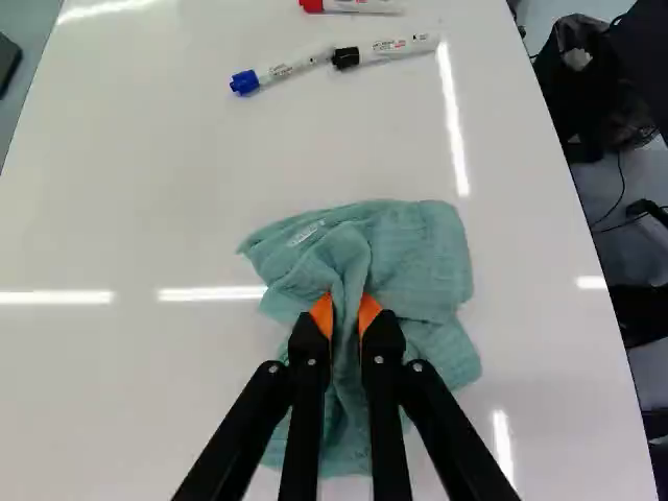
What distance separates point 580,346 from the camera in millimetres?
206

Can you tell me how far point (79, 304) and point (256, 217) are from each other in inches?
6.98

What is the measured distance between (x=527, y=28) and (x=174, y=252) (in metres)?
2.080

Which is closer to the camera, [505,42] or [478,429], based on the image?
[478,429]

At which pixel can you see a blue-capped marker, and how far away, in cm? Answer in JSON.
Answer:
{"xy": [297, 67], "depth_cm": 27.4}

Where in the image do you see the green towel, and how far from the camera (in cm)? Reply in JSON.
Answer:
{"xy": [413, 256], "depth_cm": 20.2}

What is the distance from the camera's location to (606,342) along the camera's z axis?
0.677 ft

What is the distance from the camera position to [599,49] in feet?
2.388

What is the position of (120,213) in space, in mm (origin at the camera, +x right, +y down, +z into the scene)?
(-219, -47, 242)

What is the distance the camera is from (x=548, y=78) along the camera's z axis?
0.867 metres

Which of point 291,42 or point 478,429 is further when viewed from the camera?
point 291,42

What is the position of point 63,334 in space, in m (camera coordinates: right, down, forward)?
(-0.251, 0.065, 0.215)

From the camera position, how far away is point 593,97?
2.799 ft

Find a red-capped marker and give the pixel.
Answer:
(356, 5)

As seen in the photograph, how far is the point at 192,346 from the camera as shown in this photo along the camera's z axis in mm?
212

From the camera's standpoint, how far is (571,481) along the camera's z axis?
0.600 feet

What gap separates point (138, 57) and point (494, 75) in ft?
1.376

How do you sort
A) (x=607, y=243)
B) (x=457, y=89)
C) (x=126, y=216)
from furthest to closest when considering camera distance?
(x=607, y=243)
(x=457, y=89)
(x=126, y=216)

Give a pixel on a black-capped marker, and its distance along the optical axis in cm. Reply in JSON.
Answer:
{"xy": [391, 49], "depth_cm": 27.1}

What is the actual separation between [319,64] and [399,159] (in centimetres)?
15.1

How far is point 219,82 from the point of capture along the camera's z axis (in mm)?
278
